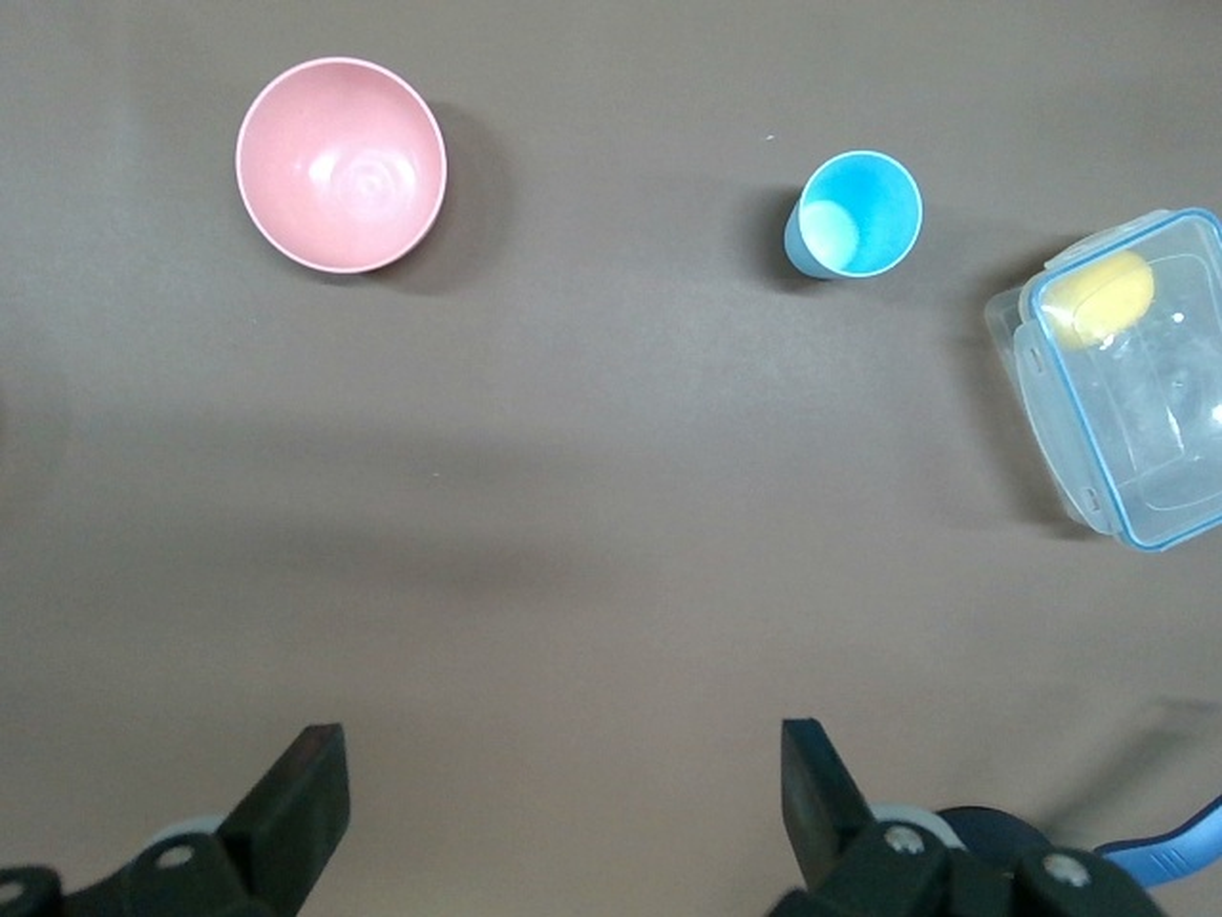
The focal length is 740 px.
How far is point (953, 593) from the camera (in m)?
0.567
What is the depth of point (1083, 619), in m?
0.571
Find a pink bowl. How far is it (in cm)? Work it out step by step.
Position in the image: (340, 148)
Edges: (340, 58), (340, 272)
Size in the image = 272 - 58 = 214 px
Actual size ≈ 13.8 cm
Depth = focal length * actual size / size in the image = 740 * 13.8 / 214 = 47.7 cm
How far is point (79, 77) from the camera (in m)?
0.518
